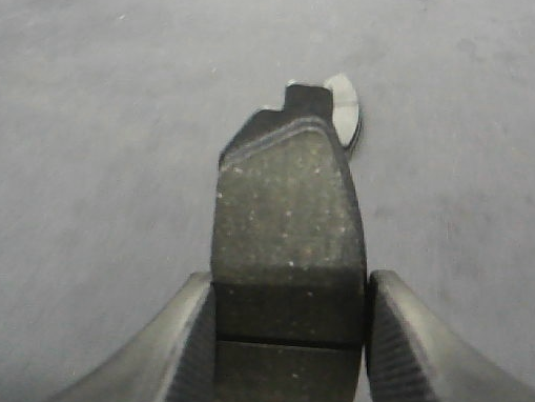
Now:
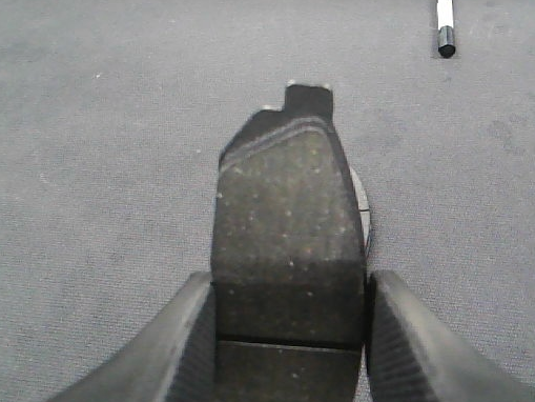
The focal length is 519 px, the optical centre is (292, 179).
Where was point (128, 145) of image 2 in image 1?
[153, 68]
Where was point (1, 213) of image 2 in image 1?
[49, 120]
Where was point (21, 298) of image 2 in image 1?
[74, 178]
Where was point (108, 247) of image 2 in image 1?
[143, 141]
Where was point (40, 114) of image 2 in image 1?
[74, 47]
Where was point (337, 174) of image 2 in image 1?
moved
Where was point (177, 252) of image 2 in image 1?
[200, 141]
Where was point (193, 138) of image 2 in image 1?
[208, 61]
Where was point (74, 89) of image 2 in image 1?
[101, 28]
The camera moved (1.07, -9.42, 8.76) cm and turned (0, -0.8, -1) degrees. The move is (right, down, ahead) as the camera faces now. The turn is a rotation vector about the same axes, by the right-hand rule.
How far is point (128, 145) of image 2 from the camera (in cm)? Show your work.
In image 1: (153, 68)
Lens distortion: small
With the camera's turn undone = (153, 68) rotated by (0, 0.8, 1) degrees = (163, 66)
Shift in y = 66 - 145 = -79 px
Pixels from centre = 66 - 179 = -113 px
Depth = (focal length * move down - pixels from centre * move ahead) / shift = (519 * (-9.42) - (-113) * 8.76) / (-79) = (-4888.98 - (-989.88)) / (-79) = -3899.1 / (-79) = 49.4 cm
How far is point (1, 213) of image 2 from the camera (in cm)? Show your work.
In image 1: (49, 120)
Lens distortion: small
With the camera's turn undone = (49, 120) rotated by (0, 0.8, 1) degrees = (59, 116)
Shift in y = 116 - 213 = -97 px
Pixels from centre = 116 - 179 = -63 px
Depth = (focal length * move down - pixels from centre * move ahead) / shift = (519 * (-9.42) - (-63) * 8.76) / (-97) = (-4888.98 - (-551.88)) / (-97) = -4337.1 / (-97) = 44.7 cm
